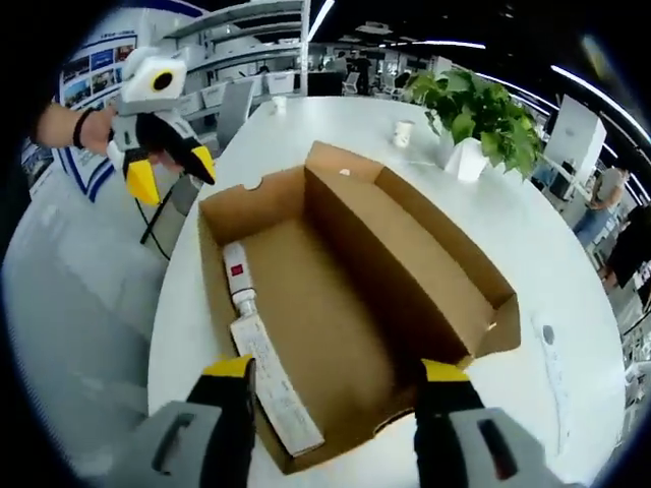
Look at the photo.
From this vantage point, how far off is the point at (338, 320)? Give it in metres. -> Approximately 0.230 m
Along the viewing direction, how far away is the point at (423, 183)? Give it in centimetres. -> Approximately 43.1 cm
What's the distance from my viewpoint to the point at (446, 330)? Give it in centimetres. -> Approximately 14.6 cm
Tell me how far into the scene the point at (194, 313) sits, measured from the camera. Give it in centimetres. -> Approximately 22.5 cm
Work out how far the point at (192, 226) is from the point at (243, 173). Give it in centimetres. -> Approximately 18.1 cm
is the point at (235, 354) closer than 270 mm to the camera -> Yep
